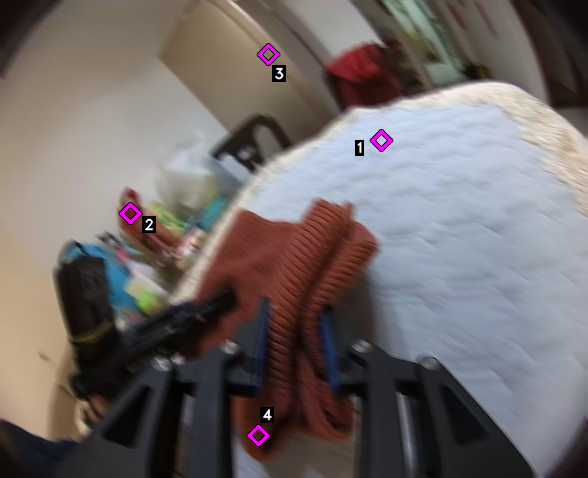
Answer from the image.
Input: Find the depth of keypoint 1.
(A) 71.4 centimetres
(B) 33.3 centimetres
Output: B
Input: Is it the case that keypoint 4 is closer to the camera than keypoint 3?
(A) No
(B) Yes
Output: B
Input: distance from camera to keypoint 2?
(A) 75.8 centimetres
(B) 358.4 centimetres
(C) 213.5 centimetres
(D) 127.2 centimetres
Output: A
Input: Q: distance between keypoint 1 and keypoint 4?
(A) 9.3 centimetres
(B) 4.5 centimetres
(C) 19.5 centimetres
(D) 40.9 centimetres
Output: D
